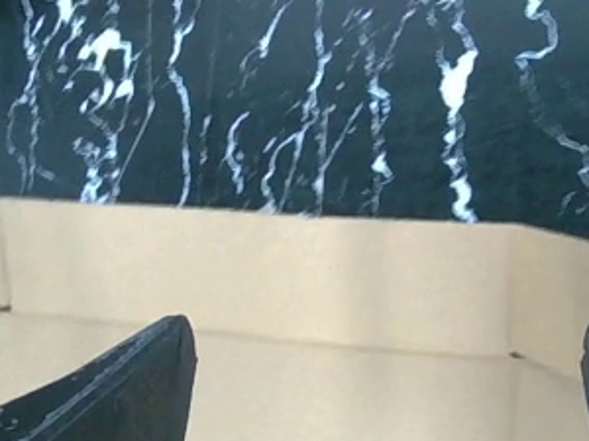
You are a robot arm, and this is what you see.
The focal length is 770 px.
Query: If you stretched a string from pixel (332, 57) straight to pixel (93, 434), how long would it be?
A: 30.1 cm
B: 17.0 cm
C: 53.3 cm
D: 94.3 cm
Result: A
Query: distance from camera to pixel (232, 381)?
A: 36.3 cm
B: 57.8 cm
C: 22.8 cm
D: 14.3 cm
Result: A
Query: If you measured from the camera, would pixel (93, 434) or pixel (277, 324) be closer?
A: pixel (277, 324)
B: pixel (93, 434)
Result: B
Query: what is the distance from camera to pixel (332, 57) minus the distance to pixel (562, 381)
A: 7.0 cm
B: 13.2 cm
Result: A
Query: Pixel (216, 289) is how far from the camera?
A: 17.3 cm
B: 36.9 cm
Result: B
Query: how far away is pixel (46, 345) from the camera in this shot
A: 40.1 cm
B: 86.9 cm
Result: A
Query: How far off is pixel (232, 381) from pixel (562, 381)?
A: 8.9 cm
B: 25.3 cm
C: 42.7 cm
D: 15.0 cm
Result: D
Query: What's the length of the vector from pixel (277, 324) to pixel (216, 289)?
A: 5.3 cm
B: 3.5 cm
Result: B
